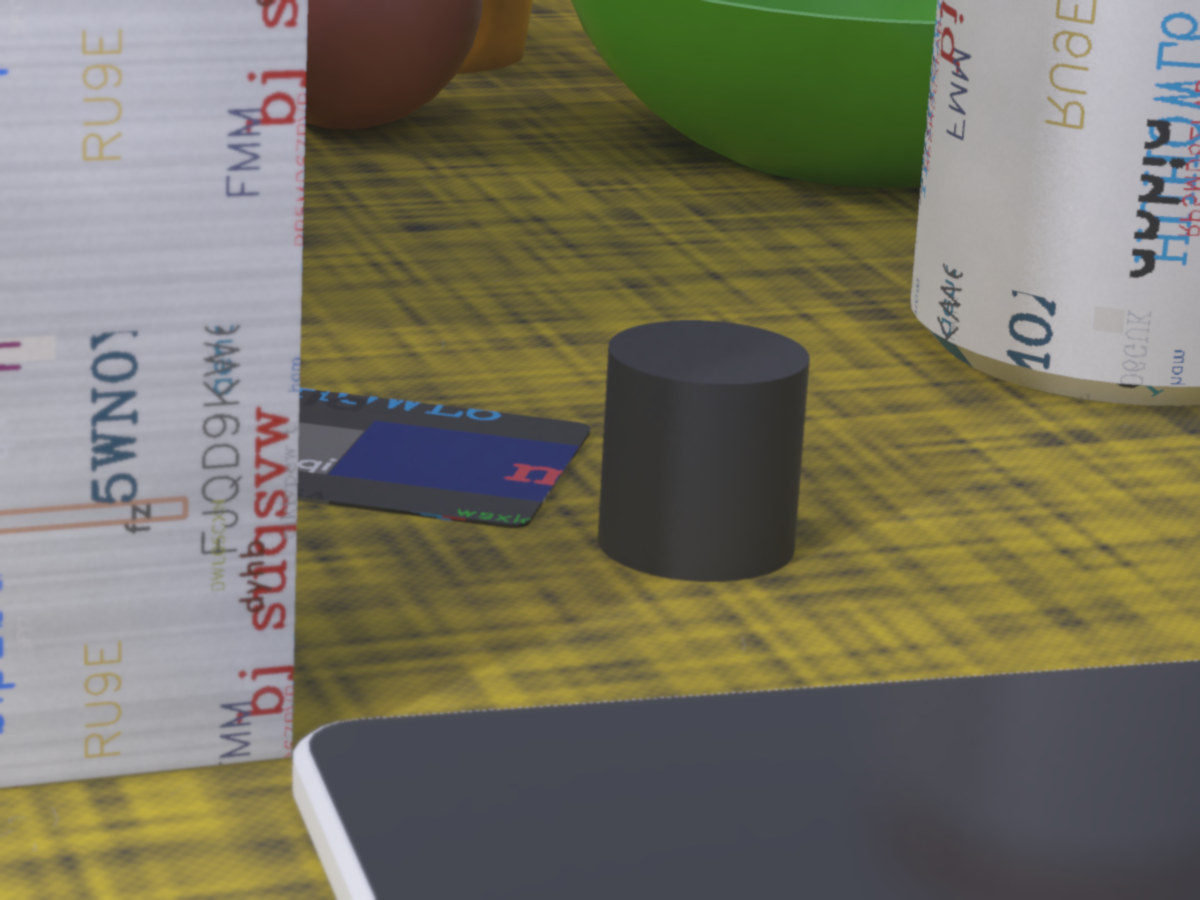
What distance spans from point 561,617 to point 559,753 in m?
0.067

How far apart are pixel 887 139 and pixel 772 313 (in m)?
0.083

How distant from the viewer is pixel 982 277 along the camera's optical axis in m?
0.616

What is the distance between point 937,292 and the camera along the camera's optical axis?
62.9 cm

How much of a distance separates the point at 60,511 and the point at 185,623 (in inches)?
0.97

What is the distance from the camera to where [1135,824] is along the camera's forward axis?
426mm

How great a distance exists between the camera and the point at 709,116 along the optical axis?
73.5 centimetres

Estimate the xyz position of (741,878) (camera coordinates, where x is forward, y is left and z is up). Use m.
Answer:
(0.406, -0.018, -0.054)

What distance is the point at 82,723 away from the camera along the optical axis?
0.436m

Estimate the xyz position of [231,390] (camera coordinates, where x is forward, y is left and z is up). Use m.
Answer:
(0.427, 0.049, 0.008)

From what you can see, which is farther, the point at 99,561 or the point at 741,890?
the point at 99,561

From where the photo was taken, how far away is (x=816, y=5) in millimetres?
835

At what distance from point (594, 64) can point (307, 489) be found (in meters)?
0.334

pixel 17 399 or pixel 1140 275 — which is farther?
pixel 1140 275

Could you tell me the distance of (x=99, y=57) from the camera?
15.95 inches

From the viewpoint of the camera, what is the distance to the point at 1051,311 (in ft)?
1.994
